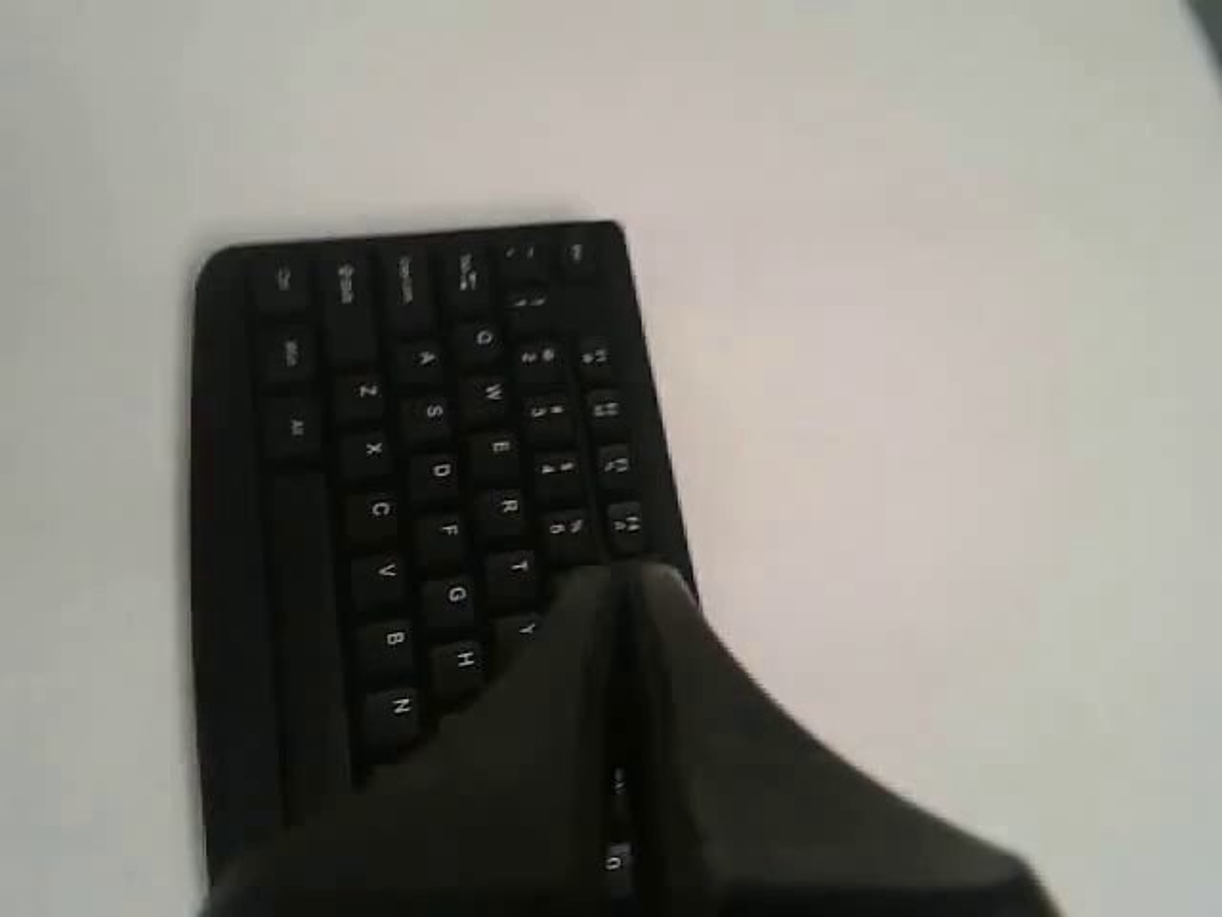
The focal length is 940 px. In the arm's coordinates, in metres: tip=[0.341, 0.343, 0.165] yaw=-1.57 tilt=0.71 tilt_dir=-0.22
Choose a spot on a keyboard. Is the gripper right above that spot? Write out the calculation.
Keyboard: at (426, 421)
Spot straight below the gripper: (489, 716)
Error right in the image ≈ -0.026 m
Error up in the image ≈ 0.087 m
Image right, in the arm's axes = (cos(yaw), sin(yaw)) = (cos(-1.57), sin(-1.57)) = (0.001, -1.000)
Image up, in the arm's axes = (-sin(yaw), cos(yaw)) = (1.000, 0.001)
Move = error right × image right + error up × image up = -0.026 × (0.001, -1.000) + 0.087 × (1.000, 0.001) = (0.087, 0.026) m
Target = tip + move = (0.341, 0.343) + (0.087, 0.026) = (0.428, 0.369) m
Distance to move = √(0.087² + 0.026²) = 0.091 m
Lined up (within 0.02 m)? 0.091 ≥ 0.02, so no
